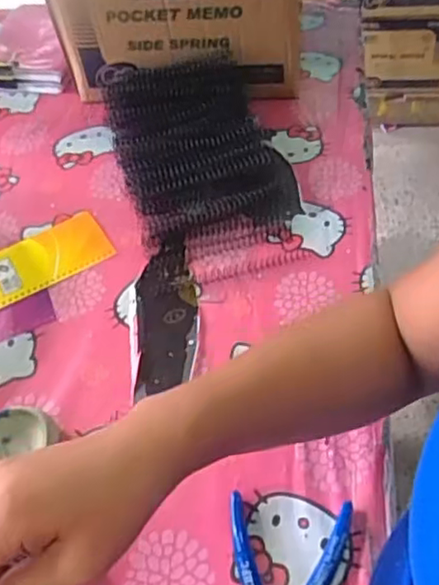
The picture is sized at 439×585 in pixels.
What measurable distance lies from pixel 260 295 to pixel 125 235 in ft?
0.556

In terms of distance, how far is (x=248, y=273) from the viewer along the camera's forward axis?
62.6 centimetres

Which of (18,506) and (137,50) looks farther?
(137,50)

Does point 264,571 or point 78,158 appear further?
point 78,158

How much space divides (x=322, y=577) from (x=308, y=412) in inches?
5.46

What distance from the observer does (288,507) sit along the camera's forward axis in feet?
1.585

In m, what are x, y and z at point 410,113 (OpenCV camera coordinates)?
(0.655, -0.614, 2.071)

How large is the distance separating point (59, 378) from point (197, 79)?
0.392m

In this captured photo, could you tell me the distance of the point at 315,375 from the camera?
1.246 feet

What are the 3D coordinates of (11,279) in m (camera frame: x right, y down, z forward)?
(-0.211, -0.015, 0.657)

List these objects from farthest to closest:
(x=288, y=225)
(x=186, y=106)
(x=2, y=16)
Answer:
(x=2, y=16) → (x=186, y=106) → (x=288, y=225)

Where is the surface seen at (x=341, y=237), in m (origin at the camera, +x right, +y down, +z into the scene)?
(0.127, -0.058, 0.646)

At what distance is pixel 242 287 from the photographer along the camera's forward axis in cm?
61.8

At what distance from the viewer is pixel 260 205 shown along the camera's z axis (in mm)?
671

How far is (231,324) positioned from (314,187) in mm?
204

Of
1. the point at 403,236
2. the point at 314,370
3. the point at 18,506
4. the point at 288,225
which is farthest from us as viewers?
the point at 403,236

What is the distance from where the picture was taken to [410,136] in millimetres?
2086

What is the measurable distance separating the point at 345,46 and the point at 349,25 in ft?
0.221

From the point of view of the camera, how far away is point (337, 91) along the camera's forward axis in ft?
2.656

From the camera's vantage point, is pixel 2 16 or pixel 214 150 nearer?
pixel 214 150

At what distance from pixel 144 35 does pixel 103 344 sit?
0.396m

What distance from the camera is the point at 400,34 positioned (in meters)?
1.849

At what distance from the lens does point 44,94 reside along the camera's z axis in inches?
34.43
